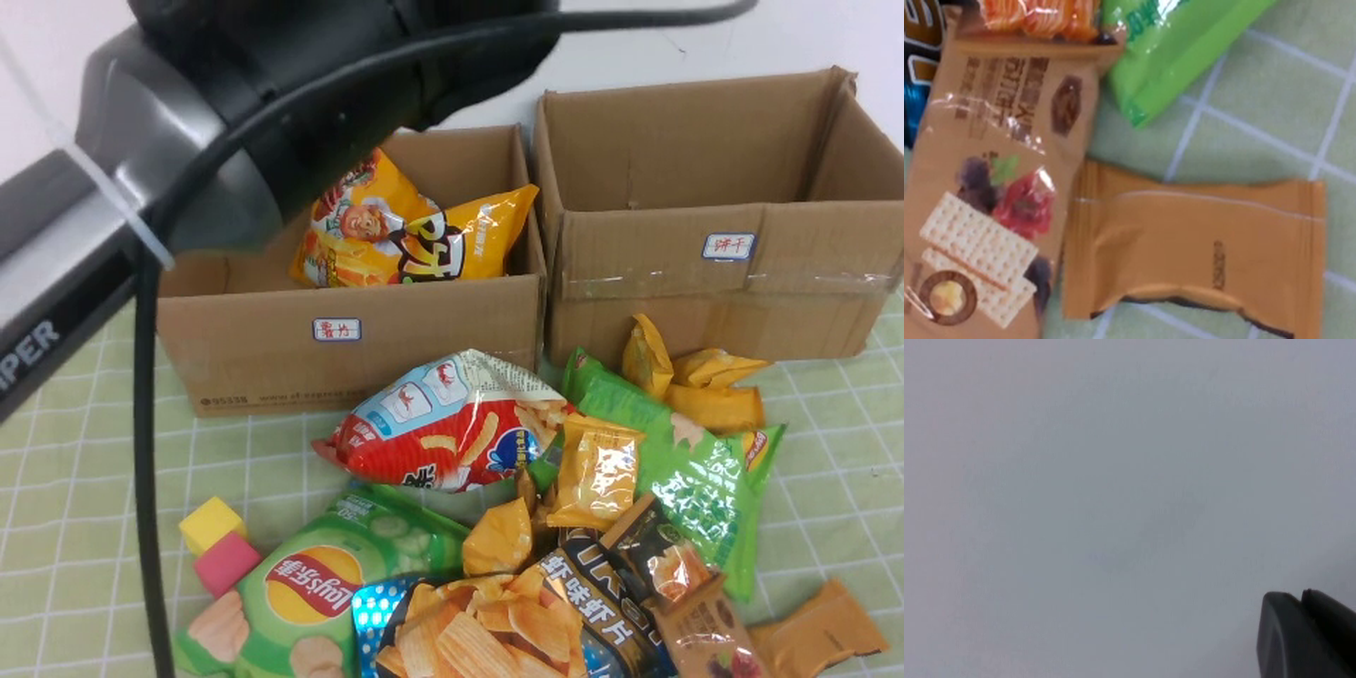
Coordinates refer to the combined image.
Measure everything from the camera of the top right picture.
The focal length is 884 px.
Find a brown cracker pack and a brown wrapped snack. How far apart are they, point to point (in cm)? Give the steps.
Brown cracker pack: pixel (981, 240), depth ≈ 27.1 cm
Brown wrapped snack: pixel (1194, 253), depth ≈ 27.6 cm
Offset in the image plane ≈ 6.6 cm
Depth offset = 27.6 - 27.1 = 0.5 cm
Total distance = √(offset in the image plane² + depth offset²) = √(6.6² + 0.5²) = 6.6 cm
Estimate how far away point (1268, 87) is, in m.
0.326
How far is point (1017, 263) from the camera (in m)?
0.270
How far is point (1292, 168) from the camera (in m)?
0.316
